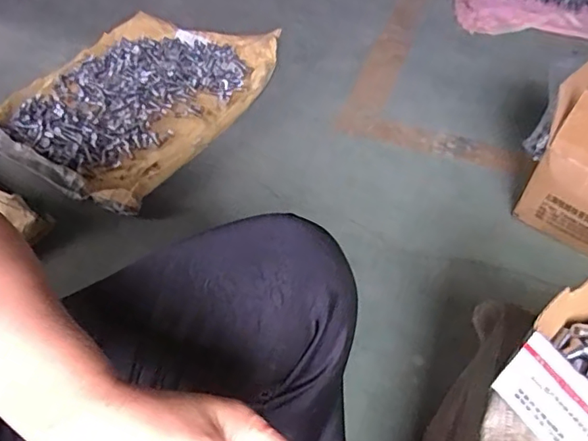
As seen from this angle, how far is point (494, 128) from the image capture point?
4.494 ft

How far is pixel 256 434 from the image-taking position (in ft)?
0.823

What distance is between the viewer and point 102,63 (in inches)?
55.80

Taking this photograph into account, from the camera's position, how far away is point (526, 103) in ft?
4.668

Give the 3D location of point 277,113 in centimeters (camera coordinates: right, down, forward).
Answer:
(-4.6, -26.4, 132.9)

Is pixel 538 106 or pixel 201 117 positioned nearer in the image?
pixel 201 117

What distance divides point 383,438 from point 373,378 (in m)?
0.094

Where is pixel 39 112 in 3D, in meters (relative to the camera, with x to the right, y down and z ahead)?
(-0.599, -0.252, 1.208)

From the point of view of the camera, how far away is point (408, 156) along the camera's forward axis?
4.104 ft

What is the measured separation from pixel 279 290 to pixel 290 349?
44mm

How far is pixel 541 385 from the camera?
0.397 m

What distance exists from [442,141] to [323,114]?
0.970ft

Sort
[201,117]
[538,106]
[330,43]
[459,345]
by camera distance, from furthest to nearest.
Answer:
[330,43] → [538,106] → [201,117] → [459,345]

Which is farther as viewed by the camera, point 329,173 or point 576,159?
point 329,173

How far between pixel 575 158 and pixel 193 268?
0.826 meters

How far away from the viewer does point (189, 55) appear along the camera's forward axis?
147.0 cm

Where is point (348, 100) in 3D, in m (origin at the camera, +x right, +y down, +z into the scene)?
(0.141, -0.315, 1.431)

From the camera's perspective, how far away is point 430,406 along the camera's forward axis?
2.474ft

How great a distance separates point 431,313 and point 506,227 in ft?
0.963

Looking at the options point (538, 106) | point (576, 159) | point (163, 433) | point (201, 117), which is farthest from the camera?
point (538, 106)

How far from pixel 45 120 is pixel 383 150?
30.94 inches

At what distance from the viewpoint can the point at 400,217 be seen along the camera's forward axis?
108.5 centimetres

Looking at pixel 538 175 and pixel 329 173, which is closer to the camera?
pixel 538 175
